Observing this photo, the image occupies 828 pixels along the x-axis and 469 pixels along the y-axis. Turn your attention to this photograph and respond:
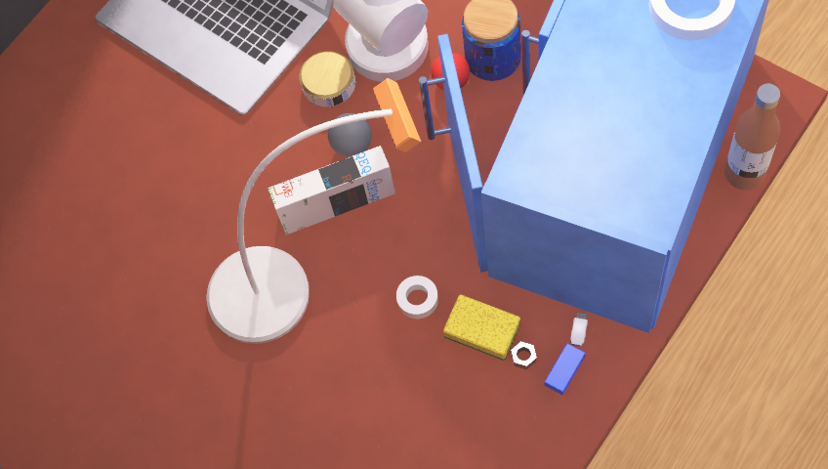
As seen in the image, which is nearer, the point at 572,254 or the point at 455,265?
the point at 572,254

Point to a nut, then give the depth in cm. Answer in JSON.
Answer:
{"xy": [526, 348], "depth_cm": 192.4}

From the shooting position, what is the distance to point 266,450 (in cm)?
190.9

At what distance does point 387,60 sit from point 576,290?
0.488 meters

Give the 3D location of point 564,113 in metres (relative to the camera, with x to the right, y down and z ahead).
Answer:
(0.196, -0.156, 1.771)

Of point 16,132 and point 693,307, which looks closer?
point 16,132

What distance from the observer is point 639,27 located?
1815mm

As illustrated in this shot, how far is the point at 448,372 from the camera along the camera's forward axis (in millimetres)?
1933

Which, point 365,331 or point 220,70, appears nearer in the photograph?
point 365,331

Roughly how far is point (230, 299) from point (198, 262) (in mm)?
90

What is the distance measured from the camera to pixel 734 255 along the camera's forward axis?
9.445 ft

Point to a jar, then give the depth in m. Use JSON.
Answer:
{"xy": [491, 38], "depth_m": 2.013}

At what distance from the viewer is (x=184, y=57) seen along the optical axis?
2174mm

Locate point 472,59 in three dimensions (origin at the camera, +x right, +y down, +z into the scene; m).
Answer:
(0.089, -0.267, 2.081)

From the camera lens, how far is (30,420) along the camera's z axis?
1.956 metres

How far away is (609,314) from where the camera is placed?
1928mm

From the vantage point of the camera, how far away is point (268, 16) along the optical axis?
219.3 cm

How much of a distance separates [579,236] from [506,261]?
195mm

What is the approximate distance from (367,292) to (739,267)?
1152mm
